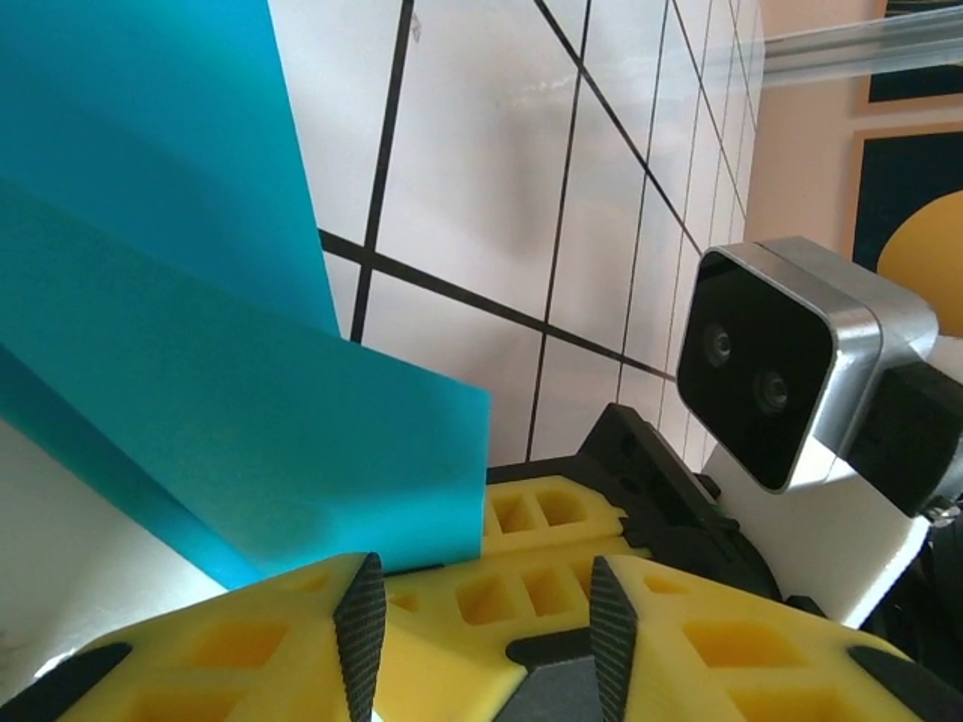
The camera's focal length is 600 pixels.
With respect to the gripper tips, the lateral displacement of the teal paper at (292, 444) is 3.1cm to the left.
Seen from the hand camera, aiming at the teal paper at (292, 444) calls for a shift up.
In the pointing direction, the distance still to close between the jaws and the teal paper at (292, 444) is 1.1cm.
